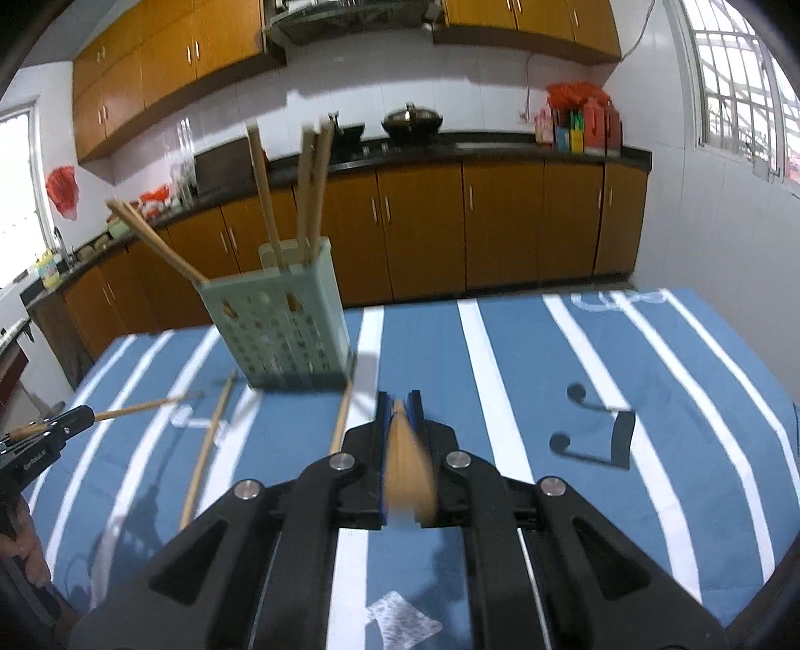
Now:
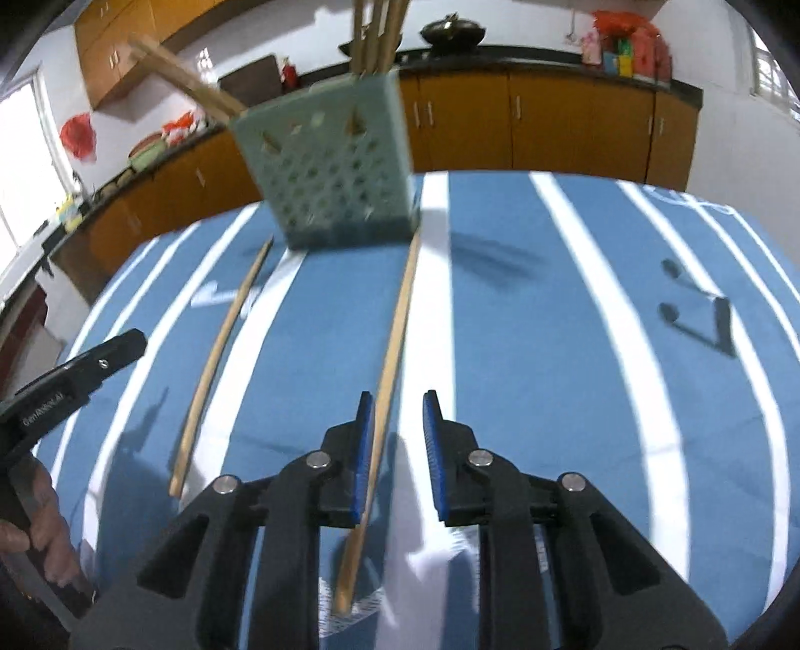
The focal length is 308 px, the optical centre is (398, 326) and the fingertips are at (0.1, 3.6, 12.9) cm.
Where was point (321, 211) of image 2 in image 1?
[273, 363]
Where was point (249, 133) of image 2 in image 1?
[212, 300]
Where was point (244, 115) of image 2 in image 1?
[207, 285]
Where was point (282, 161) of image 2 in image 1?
[239, 325]
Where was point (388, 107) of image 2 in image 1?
[319, 289]
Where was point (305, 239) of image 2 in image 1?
[261, 381]
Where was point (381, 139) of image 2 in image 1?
[315, 316]
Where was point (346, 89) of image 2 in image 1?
[285, 278]
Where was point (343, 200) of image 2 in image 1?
[289, 357]
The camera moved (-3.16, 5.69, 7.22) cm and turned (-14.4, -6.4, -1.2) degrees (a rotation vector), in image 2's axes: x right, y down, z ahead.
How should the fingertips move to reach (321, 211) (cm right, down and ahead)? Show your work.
Match in image 1: (273, 363)
Lens distortion: too large to triangulate
Depth by eye ≈ 24.8 cm
Right of the camera ≈ -6.6 cm
Down from the camera ≈ -9.9 cm
Offset = (right, down, depth) − fingertips = (-6.6, -9.9, 24.8) − (0.1, 3.6, 12.9) = (-6.7, -13.5, 11.9) cm
Between the fingers? no
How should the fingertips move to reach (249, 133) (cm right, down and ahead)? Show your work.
Match in image 1: (212, 300)
Lens distortion: too large to triangulate
Depth by eye ≈ 18.5 cm
Right of the camera ≈ -11.6 cm
Down from the camera ≈ -15.1 cm
Offset = (right, down, depth) − fingertips = (-11.6, -15.1, 18.5) − (0.1, 3.6, 12.9) = (-11.7, -18.7, 5.6) cm
Between the fingers? no
